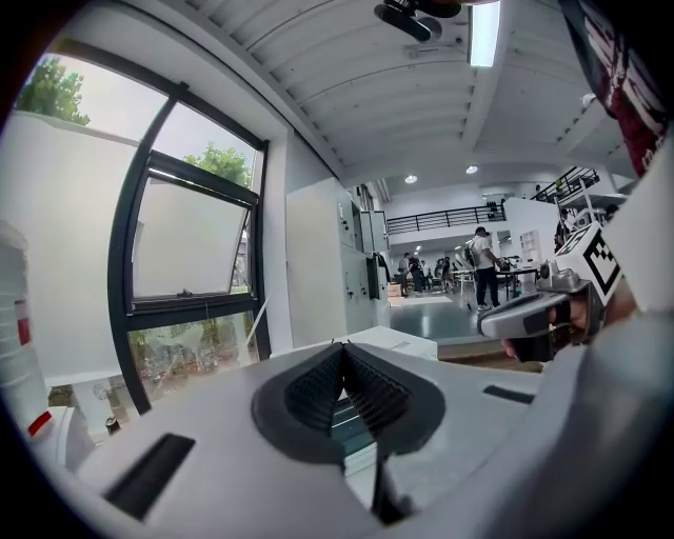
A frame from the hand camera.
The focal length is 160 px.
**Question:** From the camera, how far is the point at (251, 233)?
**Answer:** 113.5 centimetres

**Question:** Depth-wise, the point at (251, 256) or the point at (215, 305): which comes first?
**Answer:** The point at (215, 305)

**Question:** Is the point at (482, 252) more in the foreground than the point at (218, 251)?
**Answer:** Nope

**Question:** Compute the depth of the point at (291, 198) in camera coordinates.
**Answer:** 108.5 centimetres

